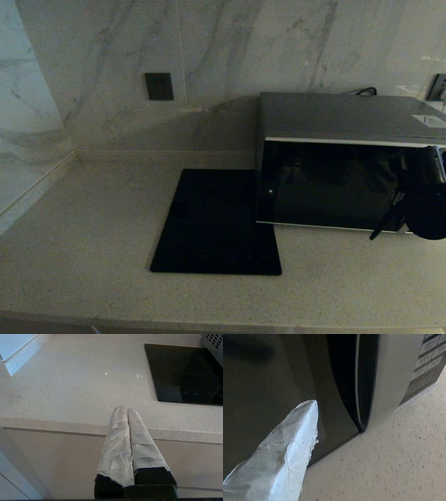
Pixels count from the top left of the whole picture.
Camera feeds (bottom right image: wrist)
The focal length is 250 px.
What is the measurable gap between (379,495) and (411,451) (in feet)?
0.194

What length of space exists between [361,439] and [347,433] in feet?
0.059

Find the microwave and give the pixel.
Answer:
(395,343)

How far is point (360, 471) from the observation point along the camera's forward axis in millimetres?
254

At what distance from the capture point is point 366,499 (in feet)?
0.792

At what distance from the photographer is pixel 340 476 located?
253mm

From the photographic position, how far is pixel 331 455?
263 mm

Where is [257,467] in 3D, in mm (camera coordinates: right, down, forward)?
(-25, 17, 86)

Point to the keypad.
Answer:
(437, 335)

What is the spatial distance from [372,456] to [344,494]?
48mm

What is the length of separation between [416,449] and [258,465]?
0.207 m

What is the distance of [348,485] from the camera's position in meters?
0.248

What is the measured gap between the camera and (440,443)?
25.8cm

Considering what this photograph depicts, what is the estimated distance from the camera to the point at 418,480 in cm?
24.5

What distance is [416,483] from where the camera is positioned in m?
0.244

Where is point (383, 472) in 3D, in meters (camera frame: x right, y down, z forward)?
(0.051, 0.058, 0.251)
